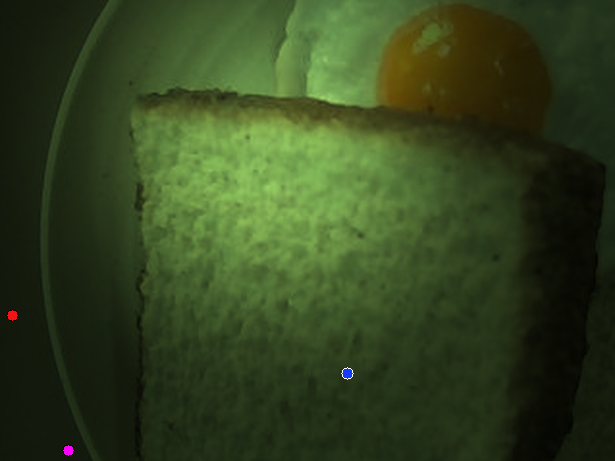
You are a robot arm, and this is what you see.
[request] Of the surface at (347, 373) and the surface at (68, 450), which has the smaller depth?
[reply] That's the surface at (347, 373).
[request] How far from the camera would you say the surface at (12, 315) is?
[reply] I'd say 28.5 centimetres.
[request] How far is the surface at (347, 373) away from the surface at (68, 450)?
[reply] About 14.3 centimetres.
